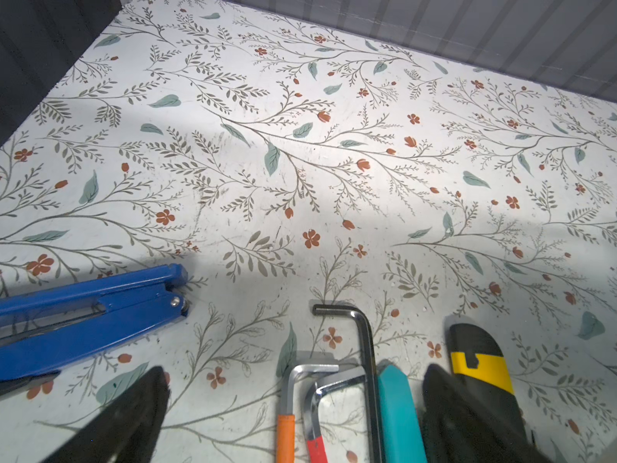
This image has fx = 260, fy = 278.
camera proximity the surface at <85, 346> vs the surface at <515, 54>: the surface at <85, 346>
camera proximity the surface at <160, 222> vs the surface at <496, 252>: the surface at <160, 222>
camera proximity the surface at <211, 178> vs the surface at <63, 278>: the surface at <63, 278>
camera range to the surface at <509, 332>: 9.2 inches
